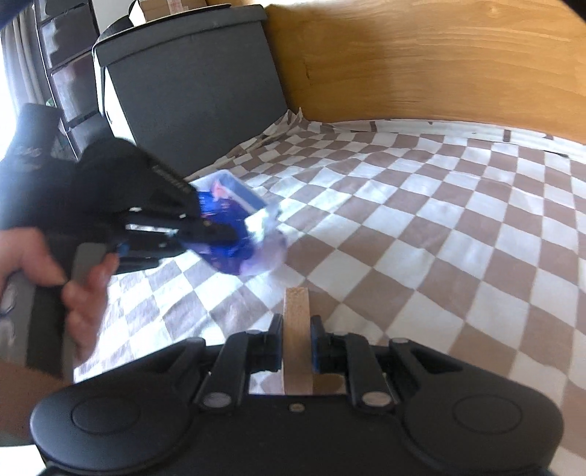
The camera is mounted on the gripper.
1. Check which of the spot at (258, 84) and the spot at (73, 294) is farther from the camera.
spot at (258, 84)
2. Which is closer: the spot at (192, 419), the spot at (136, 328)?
spot at (192, 419)
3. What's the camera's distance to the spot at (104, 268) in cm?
12.8
